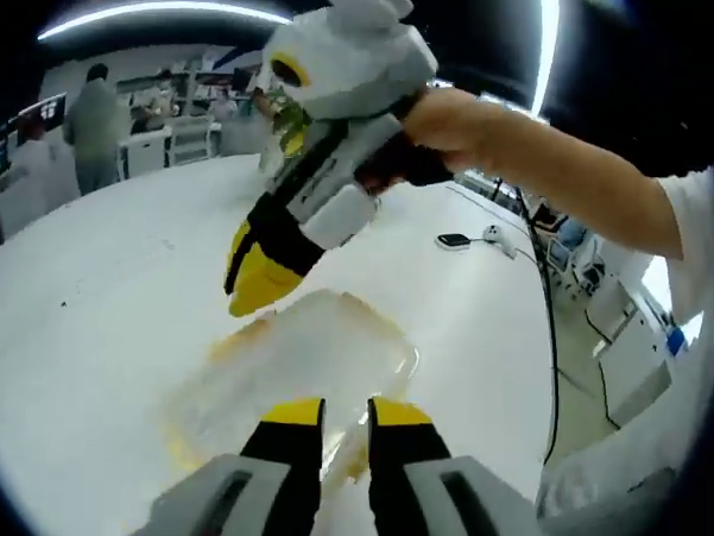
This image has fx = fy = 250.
- How far off is the surface at column 448, row 323 from whoever took this picture?
- ~0.327m.
- Now find how far the surface at column 490, row 153 is from the surface at column 476, row 220.
- ~0.805m.
- In three-dimensional space, how far apart are the surface at column 178, row 452 and the surface at column 448, row 323?
- ~0.346m.
